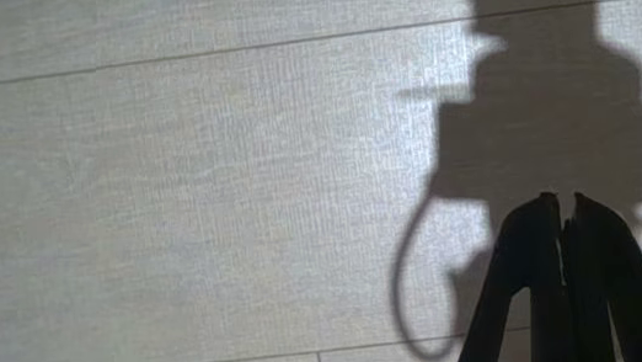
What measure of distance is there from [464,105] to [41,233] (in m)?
0.293

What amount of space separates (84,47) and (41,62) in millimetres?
30

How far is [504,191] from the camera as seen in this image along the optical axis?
1.657 feet

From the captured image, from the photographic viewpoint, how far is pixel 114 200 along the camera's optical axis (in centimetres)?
56.4

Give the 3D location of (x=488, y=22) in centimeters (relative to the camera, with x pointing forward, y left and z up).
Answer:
(49.6, -10.4, 9.7)

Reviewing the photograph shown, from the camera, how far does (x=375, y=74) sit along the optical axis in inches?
20.29

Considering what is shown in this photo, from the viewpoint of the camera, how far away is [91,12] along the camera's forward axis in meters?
0.551

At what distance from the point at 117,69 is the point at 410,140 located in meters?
0.190

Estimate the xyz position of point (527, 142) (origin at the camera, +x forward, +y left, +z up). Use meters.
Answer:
(0.499, -0.130, 0.025)

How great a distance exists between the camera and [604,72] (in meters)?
0.483

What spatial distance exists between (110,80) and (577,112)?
0.973 ft

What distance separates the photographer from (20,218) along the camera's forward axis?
0.581 meters

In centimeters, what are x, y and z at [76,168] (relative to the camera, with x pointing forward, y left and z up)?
(56.7, 15.3, 0.6)

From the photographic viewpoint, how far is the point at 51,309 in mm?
586

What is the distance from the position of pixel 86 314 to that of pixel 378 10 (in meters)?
0.283

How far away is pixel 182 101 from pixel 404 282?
7.15 inches

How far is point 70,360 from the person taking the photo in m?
0.587

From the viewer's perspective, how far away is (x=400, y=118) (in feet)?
1.690
